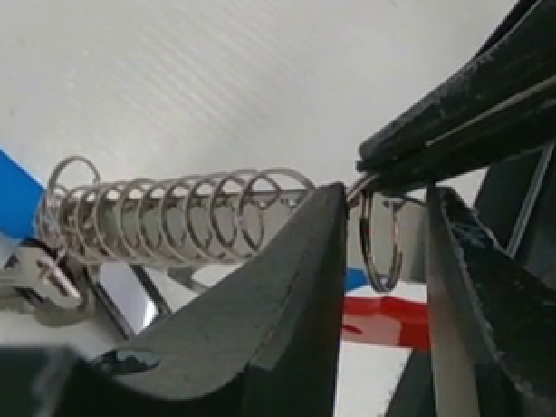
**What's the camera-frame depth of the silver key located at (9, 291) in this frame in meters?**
0.305 metres

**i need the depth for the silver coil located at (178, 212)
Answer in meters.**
0.215 metres

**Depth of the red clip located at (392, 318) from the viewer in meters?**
0.243 metres

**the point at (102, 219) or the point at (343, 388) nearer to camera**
the point at (102, 219)

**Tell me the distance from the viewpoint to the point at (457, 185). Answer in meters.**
0.417 metres

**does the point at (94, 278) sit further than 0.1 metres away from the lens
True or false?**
true

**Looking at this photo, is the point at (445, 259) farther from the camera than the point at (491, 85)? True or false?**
false

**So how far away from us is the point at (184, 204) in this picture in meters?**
0.214 metres

